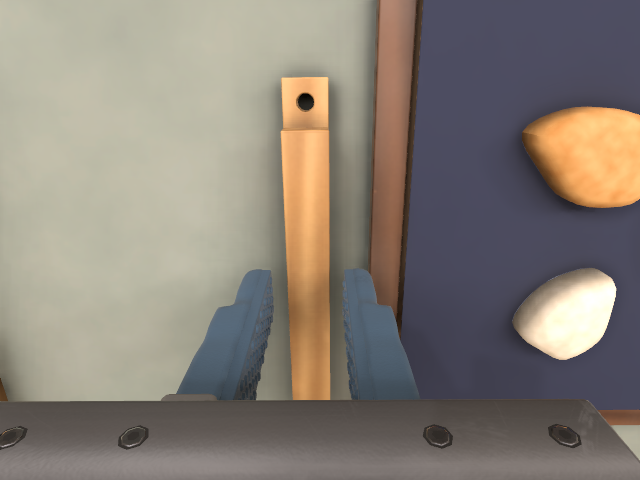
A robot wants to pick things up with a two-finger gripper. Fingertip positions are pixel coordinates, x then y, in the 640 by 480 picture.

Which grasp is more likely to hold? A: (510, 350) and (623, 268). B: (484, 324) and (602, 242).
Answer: A

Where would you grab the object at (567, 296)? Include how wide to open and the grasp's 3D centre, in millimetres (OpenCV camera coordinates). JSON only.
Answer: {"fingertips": [[516, 282], [608, 329]], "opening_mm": 53, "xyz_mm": [110, 30, 179]}

